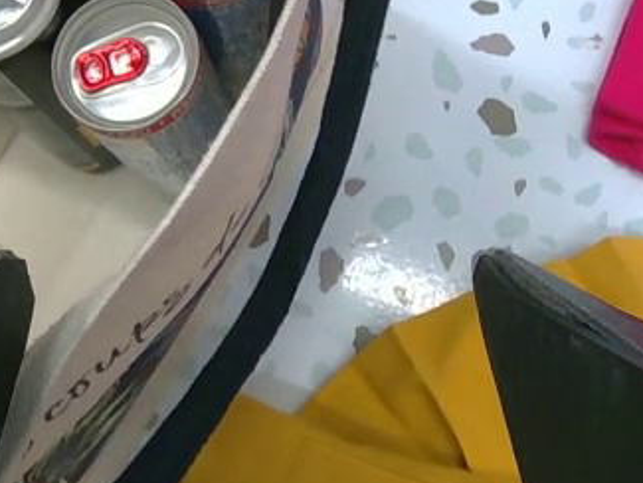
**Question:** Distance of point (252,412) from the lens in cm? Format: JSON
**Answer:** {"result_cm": 33.1}

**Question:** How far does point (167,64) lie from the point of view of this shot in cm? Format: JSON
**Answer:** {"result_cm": 25.5}

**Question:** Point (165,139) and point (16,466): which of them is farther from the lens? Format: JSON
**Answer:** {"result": "point (165,139)"}

